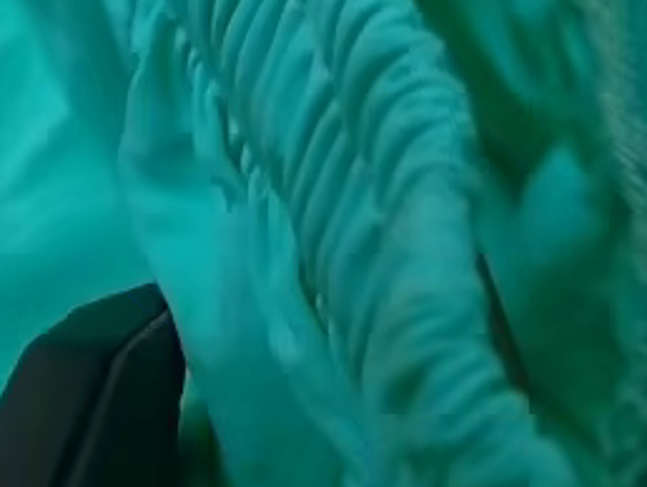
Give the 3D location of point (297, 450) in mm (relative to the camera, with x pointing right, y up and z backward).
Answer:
(-2, -17, -83)

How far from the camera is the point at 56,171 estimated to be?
4.16 inches

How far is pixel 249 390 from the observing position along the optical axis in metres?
0.084

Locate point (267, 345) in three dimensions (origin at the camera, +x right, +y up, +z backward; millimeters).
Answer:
(-4, -8, -83)

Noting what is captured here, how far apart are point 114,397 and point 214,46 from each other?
0.095 feet

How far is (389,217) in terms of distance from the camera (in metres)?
0.066

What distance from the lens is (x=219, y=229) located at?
8.6 centimetres

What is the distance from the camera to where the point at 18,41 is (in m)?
0.109

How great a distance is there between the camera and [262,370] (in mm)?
83

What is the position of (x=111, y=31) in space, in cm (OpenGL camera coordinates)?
(-2.0, 2.0, -9.4)

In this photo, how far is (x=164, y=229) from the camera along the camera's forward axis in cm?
8.9

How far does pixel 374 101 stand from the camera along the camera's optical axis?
0.067 m

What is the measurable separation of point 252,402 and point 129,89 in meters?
0.031

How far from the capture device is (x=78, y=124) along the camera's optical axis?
0.105 m

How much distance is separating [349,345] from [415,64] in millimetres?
20
